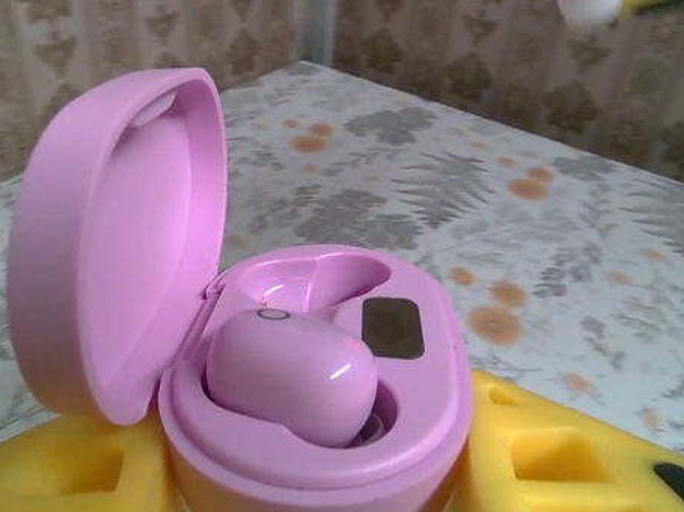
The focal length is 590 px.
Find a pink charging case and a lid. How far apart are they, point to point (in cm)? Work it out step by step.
Pink charging case: pixel (119, 301), depth ≈ 7.8 cm
Lid: pixel (119, 213), depth ≈ 8.0 cm
Offset in the image plane ≈ 1.2 cm
Depth offset = 8.0 - 7.8 = 0.2 cm
Total distance = sqrt(offset in the image plane^2 + depth offset^2) = sqrt(1.2^2 + 0.2^2) = 1.2 cm
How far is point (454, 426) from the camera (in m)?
0.066
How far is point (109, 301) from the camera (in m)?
0.075
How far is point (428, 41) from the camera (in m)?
0.826
